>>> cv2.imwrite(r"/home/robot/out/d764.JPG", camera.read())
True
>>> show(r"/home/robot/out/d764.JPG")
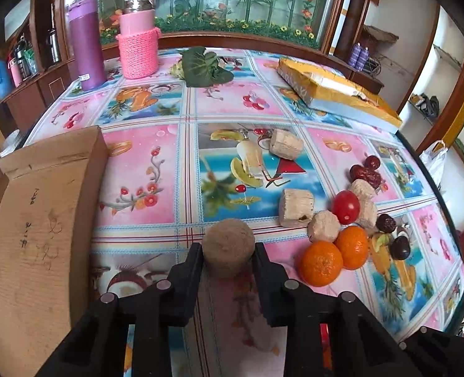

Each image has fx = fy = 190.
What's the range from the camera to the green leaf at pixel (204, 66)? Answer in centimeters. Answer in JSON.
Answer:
{"estimate_cm": 27.4}
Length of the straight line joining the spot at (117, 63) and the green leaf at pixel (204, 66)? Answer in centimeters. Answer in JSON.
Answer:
{"estimate_cm": 29.4}
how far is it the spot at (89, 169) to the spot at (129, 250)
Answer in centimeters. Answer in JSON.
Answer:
{"estimate_cm": 7.3}
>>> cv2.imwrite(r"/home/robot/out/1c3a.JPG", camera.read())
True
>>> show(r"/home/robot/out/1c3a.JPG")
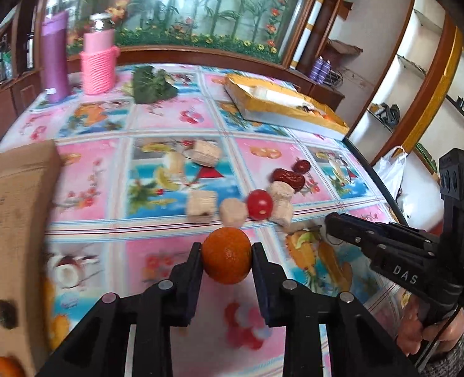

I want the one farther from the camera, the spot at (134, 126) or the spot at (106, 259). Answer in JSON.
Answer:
{"estimate": "spot at (134, 126)"}
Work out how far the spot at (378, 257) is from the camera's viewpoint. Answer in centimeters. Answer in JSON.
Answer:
{"estimate_cm": 9.7}
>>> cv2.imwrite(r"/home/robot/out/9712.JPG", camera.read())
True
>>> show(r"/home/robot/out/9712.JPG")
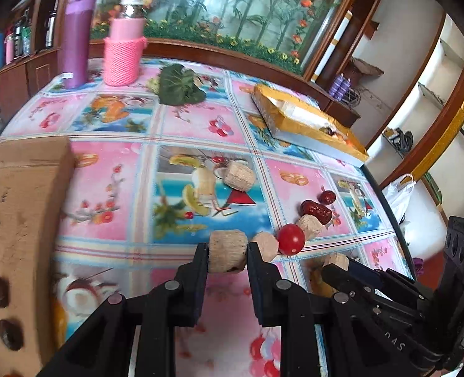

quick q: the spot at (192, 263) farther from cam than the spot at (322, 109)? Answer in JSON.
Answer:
{"estimate": false}
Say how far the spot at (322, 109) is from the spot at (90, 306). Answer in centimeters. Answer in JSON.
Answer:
{"estimate_cm": 161.0}
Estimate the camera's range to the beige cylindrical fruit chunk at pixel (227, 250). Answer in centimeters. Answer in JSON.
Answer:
{"estimate_cm": 11.1}
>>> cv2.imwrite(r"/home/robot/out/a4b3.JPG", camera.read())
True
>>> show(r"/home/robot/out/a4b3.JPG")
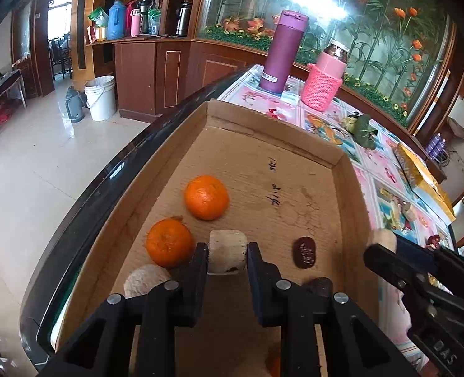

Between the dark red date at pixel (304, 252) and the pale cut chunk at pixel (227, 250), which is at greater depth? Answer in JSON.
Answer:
{"estimate": "dark red date"}
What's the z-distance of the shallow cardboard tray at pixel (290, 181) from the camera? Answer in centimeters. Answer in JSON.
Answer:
{"estimate_cm": 21.2}
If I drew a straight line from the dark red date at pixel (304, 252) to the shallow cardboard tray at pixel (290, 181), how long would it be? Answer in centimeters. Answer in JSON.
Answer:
{"estimate_cm": 9.4}
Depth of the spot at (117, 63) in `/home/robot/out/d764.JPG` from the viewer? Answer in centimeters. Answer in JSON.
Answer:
{"estimate_cm": 35.6}
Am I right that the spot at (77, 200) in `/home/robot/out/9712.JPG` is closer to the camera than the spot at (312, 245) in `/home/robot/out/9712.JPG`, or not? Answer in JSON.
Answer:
{"estimate": true}
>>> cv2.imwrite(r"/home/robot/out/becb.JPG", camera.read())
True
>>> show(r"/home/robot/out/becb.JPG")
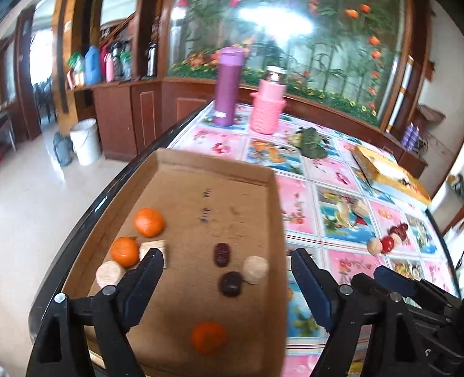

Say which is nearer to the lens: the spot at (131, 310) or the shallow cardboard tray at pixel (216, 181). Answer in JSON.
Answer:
{"estimate": "spot at (131, 310)"}
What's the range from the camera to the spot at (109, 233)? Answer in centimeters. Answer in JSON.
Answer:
{"estimate_cm": 19.3}
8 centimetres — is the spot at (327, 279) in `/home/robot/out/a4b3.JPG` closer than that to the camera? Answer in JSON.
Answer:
{"estimate": false}
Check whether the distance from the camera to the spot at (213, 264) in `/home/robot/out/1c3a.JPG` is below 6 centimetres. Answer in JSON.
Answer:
{"estimate": false}
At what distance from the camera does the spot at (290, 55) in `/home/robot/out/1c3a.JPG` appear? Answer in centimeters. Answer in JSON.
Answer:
{"estimate_cm": 114.3}
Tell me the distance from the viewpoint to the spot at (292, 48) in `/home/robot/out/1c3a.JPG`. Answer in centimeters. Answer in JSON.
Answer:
{"estimate_cm": 110.4}
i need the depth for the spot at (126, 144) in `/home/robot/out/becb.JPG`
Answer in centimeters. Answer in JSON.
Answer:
{"estimate_cm": 141.6}
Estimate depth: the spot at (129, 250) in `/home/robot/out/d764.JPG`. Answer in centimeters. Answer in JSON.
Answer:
{"estimate_cm": 12.1}
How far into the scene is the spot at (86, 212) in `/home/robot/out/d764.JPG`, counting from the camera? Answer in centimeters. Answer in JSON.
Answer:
{"estimate_cm": 11.1}
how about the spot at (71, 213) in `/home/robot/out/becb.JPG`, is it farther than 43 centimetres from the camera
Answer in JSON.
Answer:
{"estimate": true}
